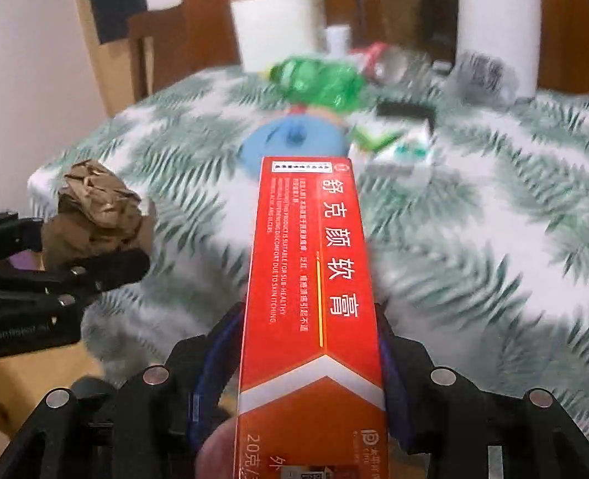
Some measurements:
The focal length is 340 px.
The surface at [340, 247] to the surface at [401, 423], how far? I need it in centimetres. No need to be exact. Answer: ~6 centimetres.
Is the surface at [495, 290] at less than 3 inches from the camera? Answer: No.
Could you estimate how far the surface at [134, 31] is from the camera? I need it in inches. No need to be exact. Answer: ~35 inches.
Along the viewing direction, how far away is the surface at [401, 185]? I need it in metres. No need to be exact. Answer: ~0.25 metres.
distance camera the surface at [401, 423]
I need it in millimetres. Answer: ~70 millimetres.
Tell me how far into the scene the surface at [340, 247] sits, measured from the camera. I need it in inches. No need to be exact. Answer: ~4 inches.
